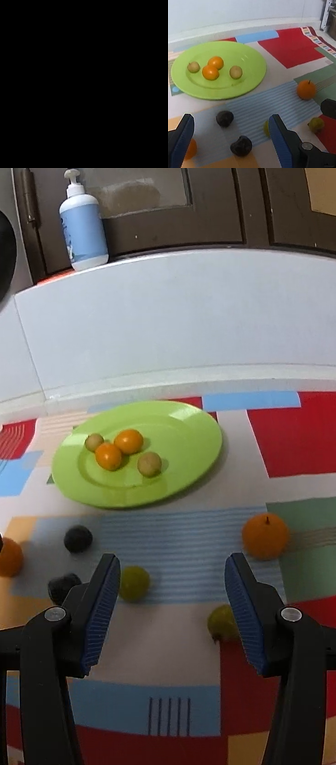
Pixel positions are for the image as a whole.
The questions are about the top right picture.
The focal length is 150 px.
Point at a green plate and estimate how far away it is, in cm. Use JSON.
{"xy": [247, 81], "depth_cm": 30.7}
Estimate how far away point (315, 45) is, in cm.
46.4
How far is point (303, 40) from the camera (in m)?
0.49
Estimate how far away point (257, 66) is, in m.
0.34
